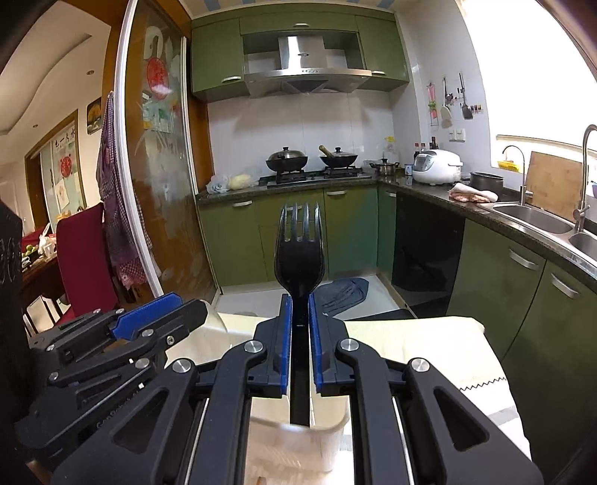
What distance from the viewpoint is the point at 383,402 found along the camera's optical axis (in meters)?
0.05

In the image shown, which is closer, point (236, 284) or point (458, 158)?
point (458, 158)

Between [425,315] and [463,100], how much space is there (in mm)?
1403

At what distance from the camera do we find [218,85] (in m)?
1.31

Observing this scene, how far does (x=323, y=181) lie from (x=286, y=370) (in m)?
1.55

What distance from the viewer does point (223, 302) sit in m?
1.69

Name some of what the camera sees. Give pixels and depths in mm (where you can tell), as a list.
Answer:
- grey rag (345,293): 1646 mm
- black plastic fork (299,246): 119 mm
- basket (328,440)

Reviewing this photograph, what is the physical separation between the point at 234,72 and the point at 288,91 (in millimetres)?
511

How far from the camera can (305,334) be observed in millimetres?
105

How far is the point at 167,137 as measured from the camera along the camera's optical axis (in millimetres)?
1080

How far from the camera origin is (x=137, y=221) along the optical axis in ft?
2.54

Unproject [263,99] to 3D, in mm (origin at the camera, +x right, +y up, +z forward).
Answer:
(-292, 1300, 1712)

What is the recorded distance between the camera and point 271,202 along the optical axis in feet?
4.98

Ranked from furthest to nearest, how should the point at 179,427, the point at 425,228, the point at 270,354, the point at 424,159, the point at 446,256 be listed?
1. the point at 424,159
2. the point at 425,228
3. the point at 446,256
4. the point at 270,354
5. the point at 179,427

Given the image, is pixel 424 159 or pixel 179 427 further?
pixel 424 159

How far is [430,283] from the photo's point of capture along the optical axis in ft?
3.36

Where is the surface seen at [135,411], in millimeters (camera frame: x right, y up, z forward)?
(-47, -48, 41)

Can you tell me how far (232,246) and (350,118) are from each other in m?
1.53
